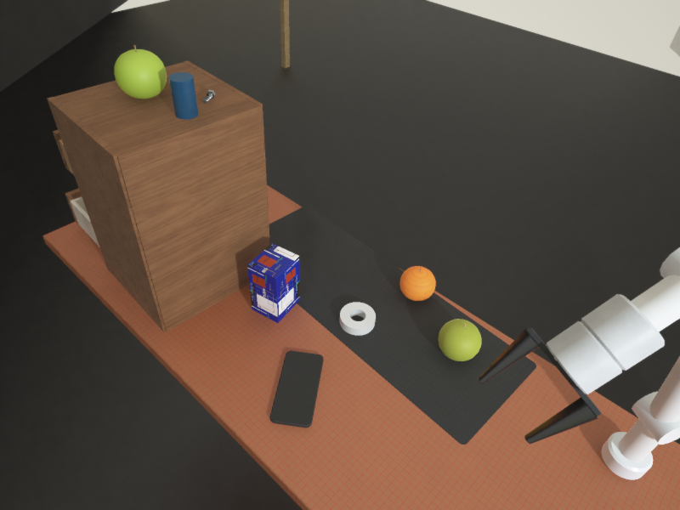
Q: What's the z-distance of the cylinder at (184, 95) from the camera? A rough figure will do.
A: It's roughly 31in from the lens.
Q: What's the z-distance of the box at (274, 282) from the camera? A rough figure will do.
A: It's roughly 37in from the lens.
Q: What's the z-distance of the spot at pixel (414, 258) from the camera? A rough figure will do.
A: It's roughly 95in from the lens.
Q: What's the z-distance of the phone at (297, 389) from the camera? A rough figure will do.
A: It's roughly 35in from the lens.
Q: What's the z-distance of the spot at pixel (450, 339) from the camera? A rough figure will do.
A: It's roughly 37in from the lens.
